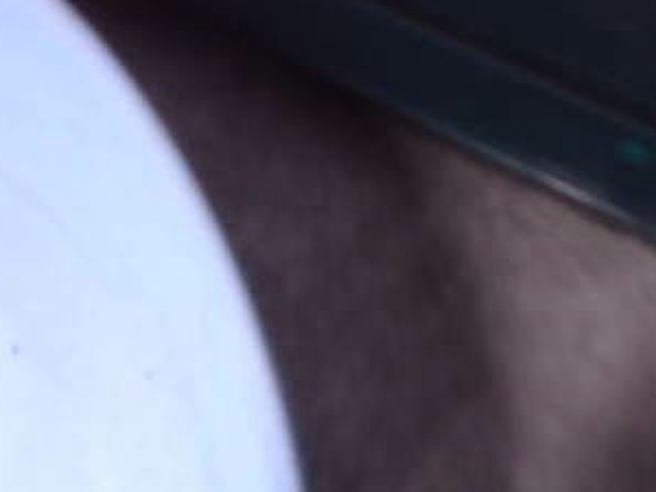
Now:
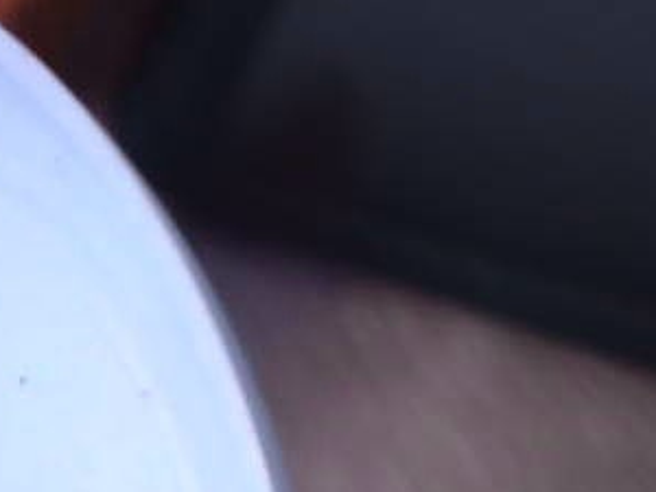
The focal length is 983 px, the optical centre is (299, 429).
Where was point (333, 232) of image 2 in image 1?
[313, 16]
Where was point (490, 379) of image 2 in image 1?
[613, 373]
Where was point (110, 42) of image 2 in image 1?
out of view
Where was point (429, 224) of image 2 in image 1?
[520, 12]
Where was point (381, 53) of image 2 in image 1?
out of view
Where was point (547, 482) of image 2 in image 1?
out of view
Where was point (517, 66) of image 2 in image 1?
out of view
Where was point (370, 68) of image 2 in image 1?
out of view
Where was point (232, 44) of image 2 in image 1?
out of view
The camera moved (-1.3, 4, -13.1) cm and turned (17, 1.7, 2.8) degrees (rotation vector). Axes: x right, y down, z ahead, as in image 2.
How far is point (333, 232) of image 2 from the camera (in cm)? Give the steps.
In image 1: (313, 16)
Lens distortion: small
Corrected for the turn = (313, 16) rotated by (-17, -1.7, -2.8) degrees = (272, 330)
Parallax in y = 330 - 232 = 98 px
Pixels from centre = 330 - 429 = -99 px
Depth = (focal length · move down - pixels from centre · move ahead) / parallax = (983 · 4 - (-99) · (-13.1)) / 98 = (3932 - 1296.9) / 98 = 2635.1 / 98 = 26.9 cm
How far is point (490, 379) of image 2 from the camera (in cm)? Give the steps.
In image 1: (613, 373)
Lens distortion: small
Corrected for the turn = (613, 373) rotated by (-17, -1.7, -2.8) degrees = (593, 653)
Parallax in y = 653 - 379 = 274 px
Pixels from centre = 653 - 429 = 224 px
Depth = (focal length · move down - pixels from centre · move ahead) / parallax = (983 · 4 - 224 · (-13.1)) / 274 = (3932 - (-2934.4)) / 274 = 6866.4 / 274 = 25.1 cm
